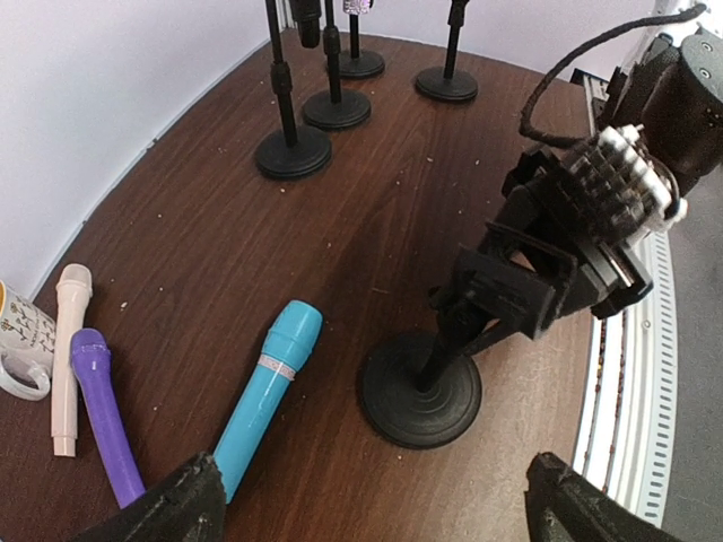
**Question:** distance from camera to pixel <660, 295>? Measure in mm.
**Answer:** ~397 mm

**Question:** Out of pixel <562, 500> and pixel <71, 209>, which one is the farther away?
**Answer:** Pixel <71, 209>

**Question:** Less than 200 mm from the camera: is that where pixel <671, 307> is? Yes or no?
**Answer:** No

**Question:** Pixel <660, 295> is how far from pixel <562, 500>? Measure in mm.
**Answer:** ~464 mm

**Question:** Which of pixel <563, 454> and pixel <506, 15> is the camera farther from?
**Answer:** Pixel <506, 15>

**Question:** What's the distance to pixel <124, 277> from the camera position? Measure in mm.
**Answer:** ~417 mm

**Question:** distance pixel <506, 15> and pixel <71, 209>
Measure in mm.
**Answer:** ~905 mm

